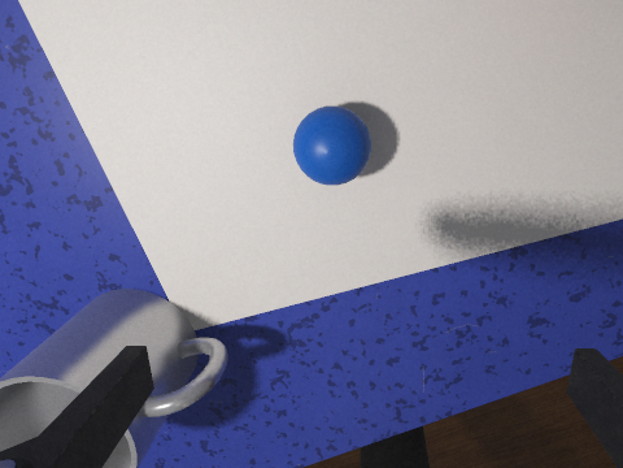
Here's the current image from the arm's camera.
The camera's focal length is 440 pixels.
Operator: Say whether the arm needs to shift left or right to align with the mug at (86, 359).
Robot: Left
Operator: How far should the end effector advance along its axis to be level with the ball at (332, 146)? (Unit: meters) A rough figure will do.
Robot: Roughly 0.11 m
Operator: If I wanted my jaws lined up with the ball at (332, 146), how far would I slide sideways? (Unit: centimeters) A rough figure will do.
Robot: Left by 1 cm
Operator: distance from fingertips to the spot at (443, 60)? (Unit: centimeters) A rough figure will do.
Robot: Roughly 18 cm
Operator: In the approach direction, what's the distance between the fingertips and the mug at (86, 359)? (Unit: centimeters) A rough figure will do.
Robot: Roughly 9 cm
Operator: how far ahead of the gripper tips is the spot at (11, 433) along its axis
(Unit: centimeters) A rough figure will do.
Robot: Roughly 9 cm
